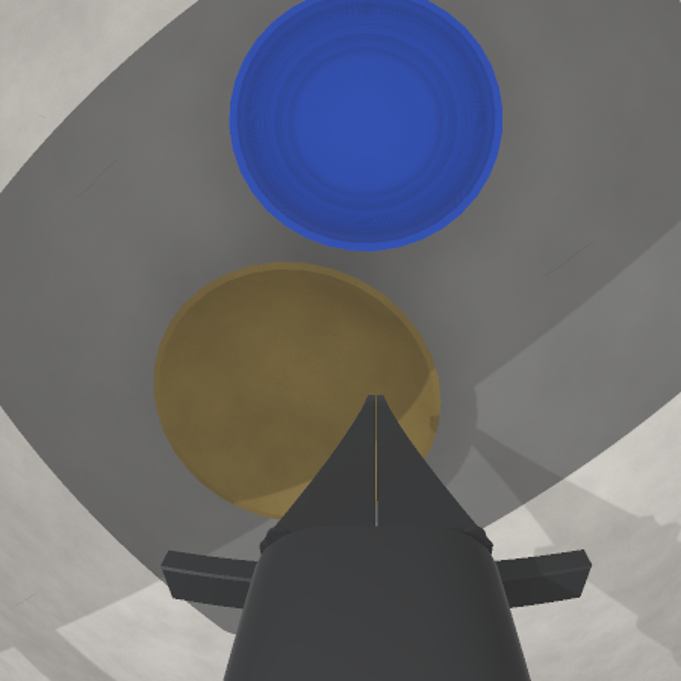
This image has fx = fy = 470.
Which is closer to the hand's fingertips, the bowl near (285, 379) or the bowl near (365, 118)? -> The closer one is the bowl near (285, 379).
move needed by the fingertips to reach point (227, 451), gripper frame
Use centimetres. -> Move 7 cm left, 5 cm down and 4 cm forward.
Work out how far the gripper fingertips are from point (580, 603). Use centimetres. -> Estimated at 26 cm.
